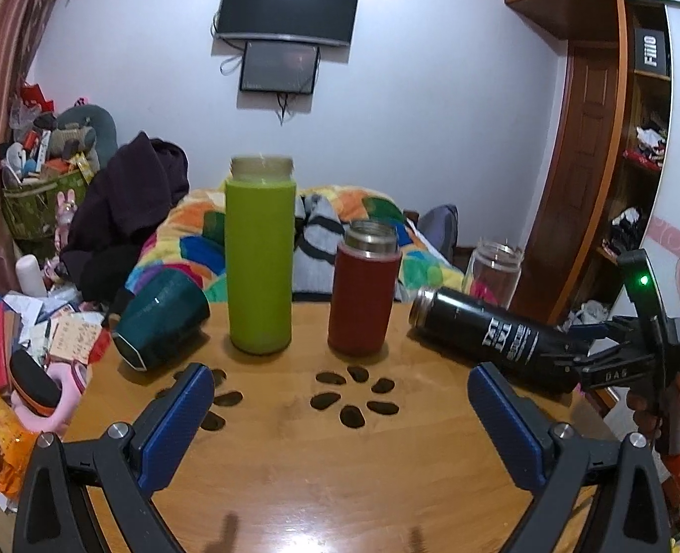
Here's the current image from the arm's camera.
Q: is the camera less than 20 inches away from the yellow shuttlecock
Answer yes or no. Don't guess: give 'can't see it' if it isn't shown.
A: can't see it
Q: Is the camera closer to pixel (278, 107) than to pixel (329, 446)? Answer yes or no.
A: no
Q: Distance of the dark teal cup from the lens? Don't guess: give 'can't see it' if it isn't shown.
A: approximately 9.2 inches
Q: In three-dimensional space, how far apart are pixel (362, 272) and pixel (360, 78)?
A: approximately 65.6 inches
